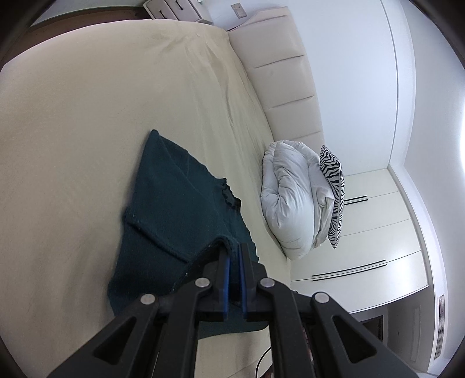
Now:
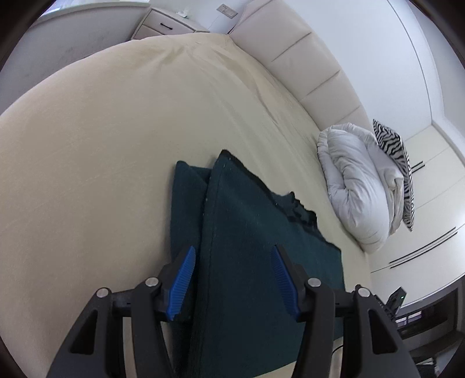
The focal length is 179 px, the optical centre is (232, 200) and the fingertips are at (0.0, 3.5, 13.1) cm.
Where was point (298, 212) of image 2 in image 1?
[225, 194]
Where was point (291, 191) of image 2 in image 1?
[224, 177]
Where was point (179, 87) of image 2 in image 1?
[168, 74]
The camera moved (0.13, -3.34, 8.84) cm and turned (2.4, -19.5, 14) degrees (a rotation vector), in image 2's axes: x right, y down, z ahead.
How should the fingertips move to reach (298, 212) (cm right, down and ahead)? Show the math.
Match in image 1: (225, 194)
Lens distortion: too large to triangulate
Depth by eye ≈ 32.4 cm
Right of the camera ≈ 12.5 cm
Down from the camera ≈ 2.2 cm
Offset = (right, down, depth) − fingertips = (12.5, 2.2, 32.4) − (0.0, 3.5, 13.1) = (12.5, -1.3, 19.3) cm
Between the fingers? no
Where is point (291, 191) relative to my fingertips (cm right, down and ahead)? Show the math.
Match in image 1: (224, 177)
Lens distortion: small
Corrected for the turn = (224, 177) rotated by (-2.4, 19.5, -14) degrees = (281, 179)
Disparity in y = 179 − 191 = -12 px
Pixels from centre = 179 − 200 = -21 px
Depth = (focal length × move down − pixels from centre × move ahead) ÷ disparity = (179 × (-3.34) − (-21) × 8.84) ÷ (-12) = (-597.86 − (-185.64)) ÷ (-12) = -412.22 ÷ (-12) = 34.4 cm
Right of the camera ≈ 11.7 cm
Down from the camera ≈ -1.8 cm
Offset = (right, down, depth) − fingertips = (11.7, -1.8, 34.4) − (0.0, 3.5, 13.1) = (11.7, -5.3, 21.3) cm
Between the fingers? no
